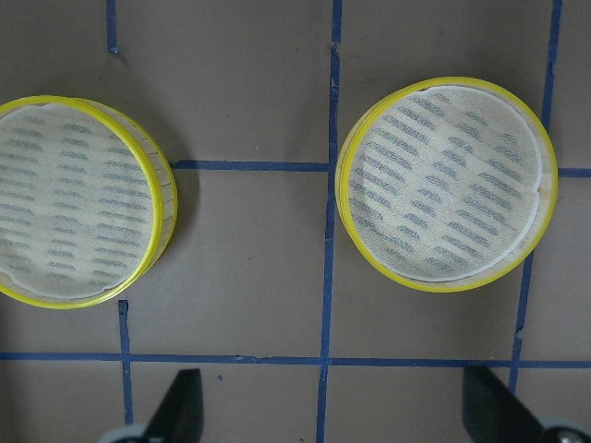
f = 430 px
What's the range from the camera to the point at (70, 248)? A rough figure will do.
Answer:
47 cm
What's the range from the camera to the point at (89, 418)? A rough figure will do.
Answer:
55 cm
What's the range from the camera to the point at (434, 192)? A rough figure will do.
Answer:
47 cm
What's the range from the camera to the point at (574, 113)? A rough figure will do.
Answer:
48 cm
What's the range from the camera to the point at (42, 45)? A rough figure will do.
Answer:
46 cm
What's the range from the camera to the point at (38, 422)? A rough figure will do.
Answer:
55 cm
